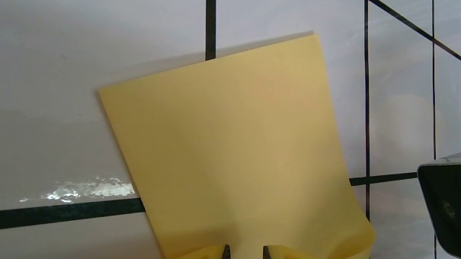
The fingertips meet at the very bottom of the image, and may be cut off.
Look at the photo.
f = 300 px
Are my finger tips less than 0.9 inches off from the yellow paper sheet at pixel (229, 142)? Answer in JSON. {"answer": false}
